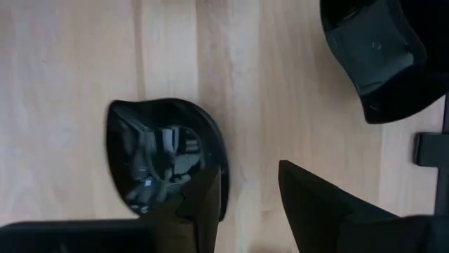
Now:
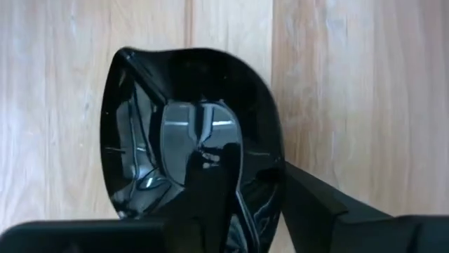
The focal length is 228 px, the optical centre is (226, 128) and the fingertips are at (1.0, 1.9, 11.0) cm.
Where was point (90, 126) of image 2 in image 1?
[70, 143]
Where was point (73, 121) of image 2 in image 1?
[55, 140]
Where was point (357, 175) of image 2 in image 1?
[252, 150]
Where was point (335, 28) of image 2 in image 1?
[237, 76]
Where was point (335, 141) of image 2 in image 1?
[238, 130]
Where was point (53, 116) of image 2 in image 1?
[36, 136]
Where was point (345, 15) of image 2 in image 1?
[243, 68]
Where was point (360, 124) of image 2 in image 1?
[253, 126]
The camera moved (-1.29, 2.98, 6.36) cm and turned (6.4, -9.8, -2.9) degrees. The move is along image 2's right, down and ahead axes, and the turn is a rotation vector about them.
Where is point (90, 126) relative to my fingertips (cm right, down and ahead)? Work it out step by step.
In image 1: (70, 143)
Lens distortion: small
With the camera's turn undone = (70, 143) rotated by (-6.4, 9.8, 2.9) degrees = (119, 160)
Disparity in y = 160 - 126 = 34 px
Pixels from centre = 160 - 128 = 32 px
Depth = (focal length * move down - pixels from centre * move ahead) / disparity = (228 * 2.98 - 32 * 6.36) / 34 = (679.44 - 203.52) / 34 = 475.92 / 34 = 14.0 cm
Right of the camera = (x - centre x) * depth / focal length = (90 - 226) * 14.0 / 228 = -8.4 cm
Down from the camera = (y - centre y) * depth / focal length = (126 - 128) * 14.0 / 228 = -0.1 cm
From the fingertips = (right, down, depth) - fingertips = (-8.4, -0.1, 14.0) - (1.0, 1.9, 11.0) = (-9.4, -2.0, 3.0) cm
Between the fingers? no
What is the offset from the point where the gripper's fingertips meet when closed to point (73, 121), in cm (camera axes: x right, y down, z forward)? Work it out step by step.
In image 1: (55, 140)
Lens distortion: small
With the camera's turn undone = (55, 140) rotated by (-6.4, 9.8, 2.9) degrees = (107, 156)
Disparity in y = 156 - 121 = 35 px
Pixels from centre = 156 - 128 = 28 px
Depth = (focal length * move down - pixels from centre * move ahead) / disparity = (228 * 2.98 - 28 * 6.36) / 35 = (679.44 - 178.08) / 35 = 501.36 / 35 = 14.3 cm
Right of the camera = (x - centre x) * depth / focal length = (73 - 226) * 14.3 / 228 = -9.6 cm
Down from the camera = (y - centre y) * depth / focal length = (121 - 128) * 14.3 / 228 = -0.4 cm
From the fingertips = (right, down, depth) - fingertips = (-9.6, -0.4, 14.3) - (1.0, 1.9, 11.0) = (-10.6, -2.3, 3.3) cm
Between the fingers? no
